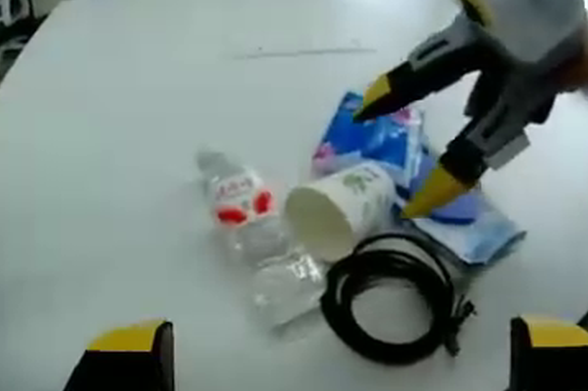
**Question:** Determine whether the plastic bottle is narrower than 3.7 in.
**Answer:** yes

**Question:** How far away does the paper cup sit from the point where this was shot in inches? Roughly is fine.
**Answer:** Around 10 in.

